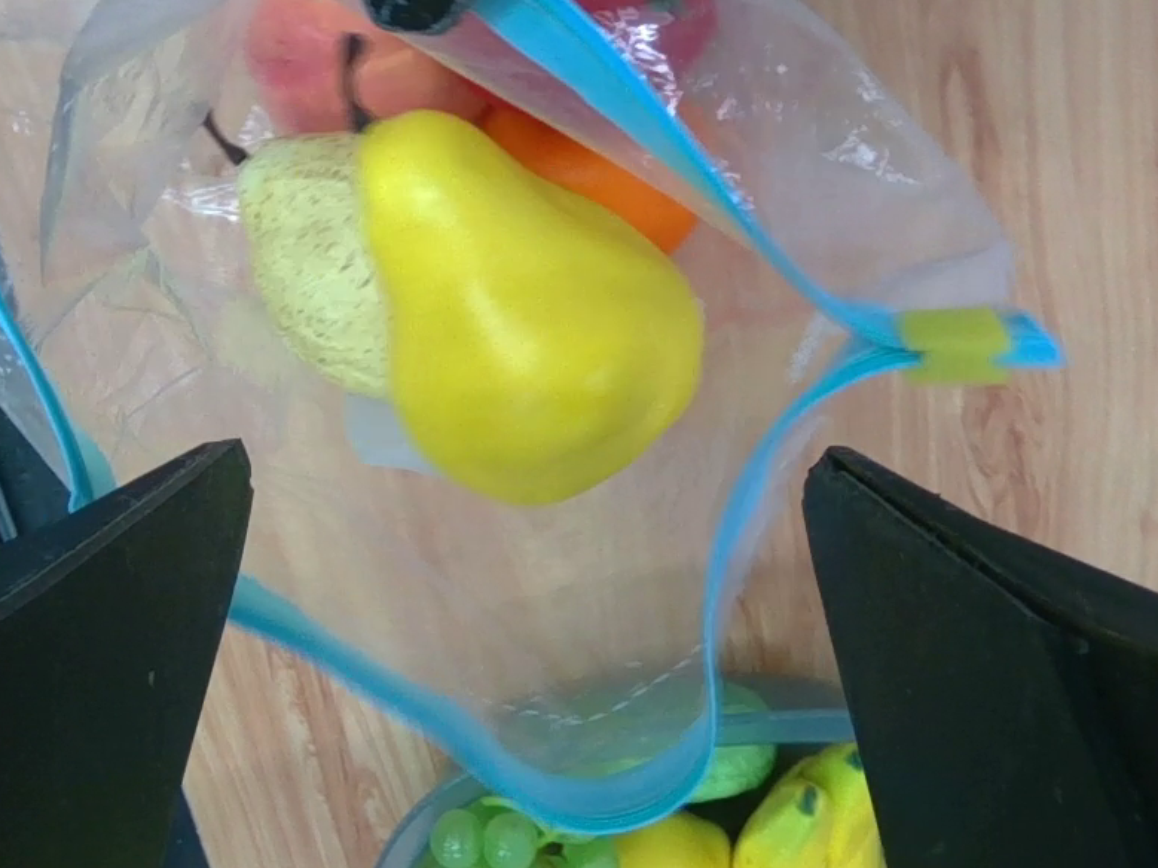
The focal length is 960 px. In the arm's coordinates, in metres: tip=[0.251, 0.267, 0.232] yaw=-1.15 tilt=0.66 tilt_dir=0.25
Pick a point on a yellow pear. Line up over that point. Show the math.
Yellow pear: at (535, 335)
Going straight down, the gripper lands at: (501, 409)
Offset right in the picture ≈ 0.006 m
Offset up in the picture ≈ 0.014 m
Picture right, in the arm's axes = (cos(yaw), sin(yaw)) = (cos(-1.15), sin(-1.15)) = (0.408, -0.913)
Picture up, in the arm's axes = (-sin(yaw), cos(yaw)) = (0.913, 0.408)
Move = offset right * picture right + offset up * picture up = 0.006 * (0.408, -0.913) + 0.014 * (0.913, 0.408) = (0.015, 0.000) m
Target = tip + move = (0.251, 0.267) + (0.015, 0.000) = (0.266, 0.267) m
Distance to move = sqrt(0.015^2 + 0.000^2) = 0.015 m
Lined up before moving (within 0.02 m)? 0.015 < 0.02, so yes
